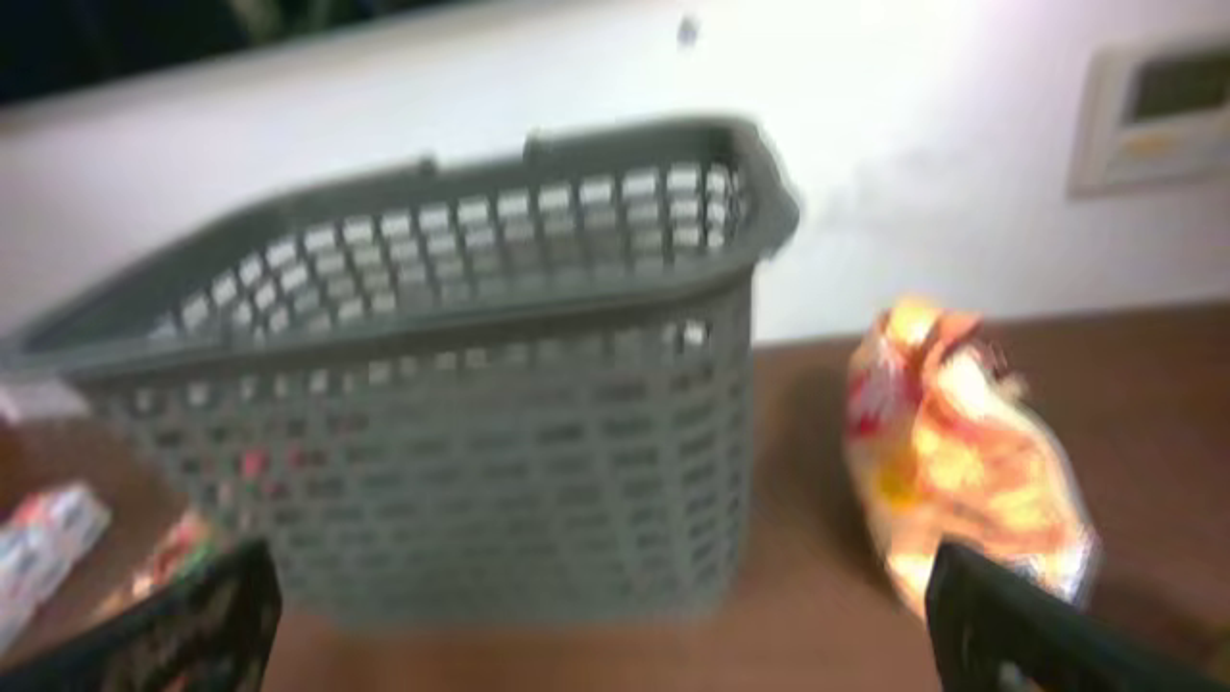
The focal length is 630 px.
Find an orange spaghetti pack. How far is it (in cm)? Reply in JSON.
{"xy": [954, 458], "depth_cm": 32.9}
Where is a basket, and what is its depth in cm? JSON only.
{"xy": [419, 366], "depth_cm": 29.3}
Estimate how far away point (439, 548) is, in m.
0.391
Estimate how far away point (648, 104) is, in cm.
59.2
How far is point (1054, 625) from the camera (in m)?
0.067
